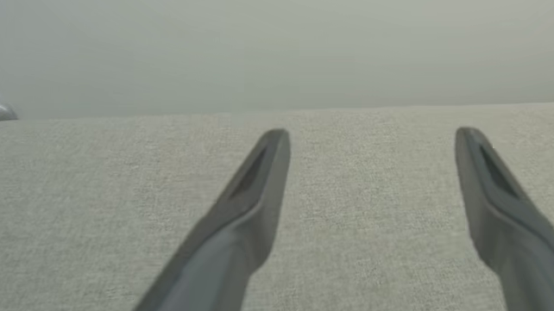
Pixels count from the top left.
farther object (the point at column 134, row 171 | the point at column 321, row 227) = The point at column 134, row 171
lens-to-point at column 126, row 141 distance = 37.4 cm
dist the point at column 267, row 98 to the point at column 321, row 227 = 41.3 cm
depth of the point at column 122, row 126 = 40.0 cm
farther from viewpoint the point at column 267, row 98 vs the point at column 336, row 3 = The point at column 267, row 98
